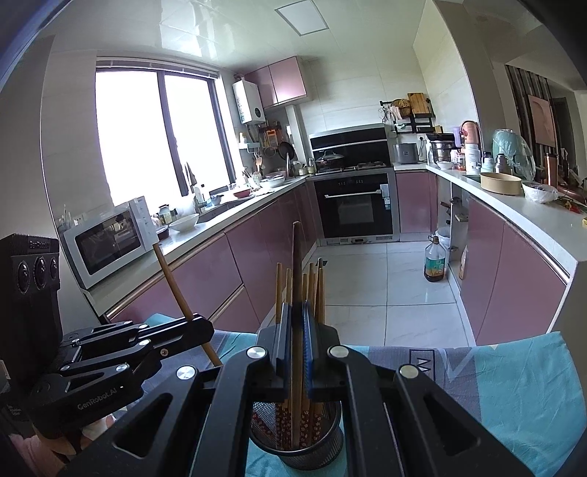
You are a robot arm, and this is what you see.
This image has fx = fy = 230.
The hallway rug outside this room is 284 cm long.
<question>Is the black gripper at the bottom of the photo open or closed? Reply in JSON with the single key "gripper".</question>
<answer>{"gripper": "closed"}</answer>
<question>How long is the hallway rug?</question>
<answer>The hallway rug is 284 cm long.</answer>
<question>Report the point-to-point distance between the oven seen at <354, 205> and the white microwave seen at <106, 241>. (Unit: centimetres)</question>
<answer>211</answer>
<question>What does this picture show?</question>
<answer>A black robotic gripper is in front of a mesh holder of thin sticks on a blue and grey cloth, with a kitchen of mauve cabinets and pale counters behind it.</answer>
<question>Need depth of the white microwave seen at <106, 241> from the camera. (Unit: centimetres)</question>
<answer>68</answer>
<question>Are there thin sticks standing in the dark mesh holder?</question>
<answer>Yes, there are.</answer>
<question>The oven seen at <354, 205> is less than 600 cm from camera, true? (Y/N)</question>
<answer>Y</answer>
